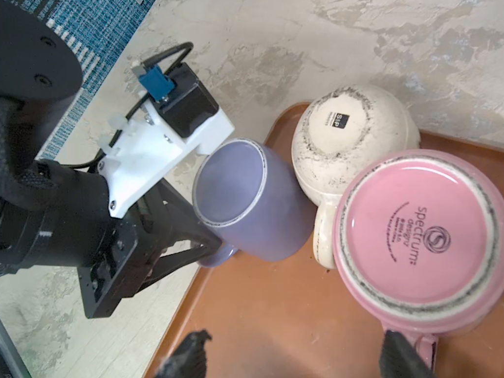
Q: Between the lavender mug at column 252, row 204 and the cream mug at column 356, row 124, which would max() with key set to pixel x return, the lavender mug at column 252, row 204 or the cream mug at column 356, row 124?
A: The cream mug.
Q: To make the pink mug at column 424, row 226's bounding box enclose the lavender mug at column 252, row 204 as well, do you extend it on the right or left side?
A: Left.
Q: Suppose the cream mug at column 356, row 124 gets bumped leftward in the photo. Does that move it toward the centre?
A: Yes.
